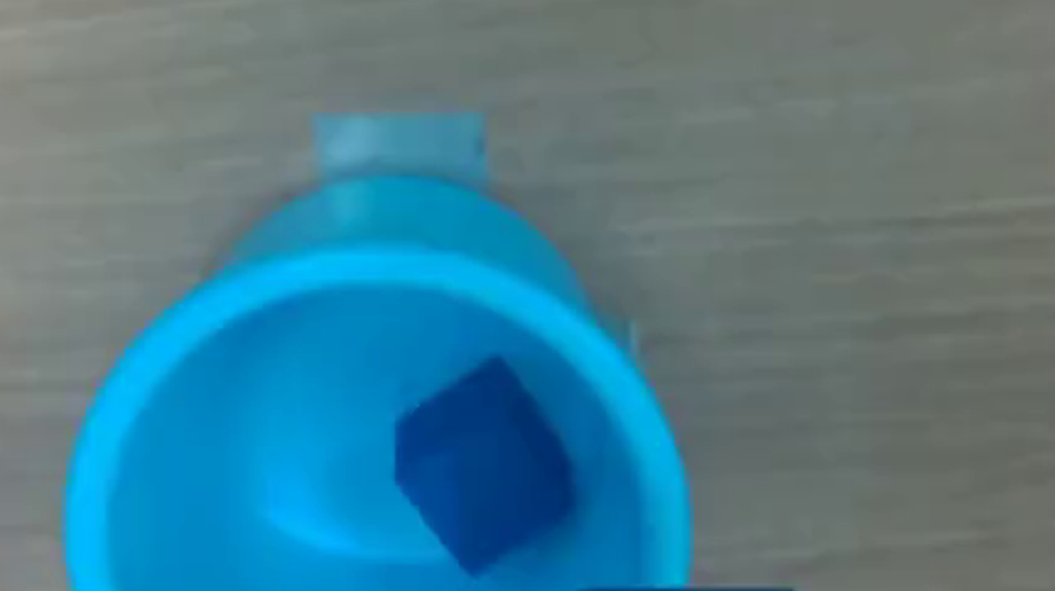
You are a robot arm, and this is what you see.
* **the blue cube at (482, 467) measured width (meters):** 0.03
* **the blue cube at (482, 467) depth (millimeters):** 287
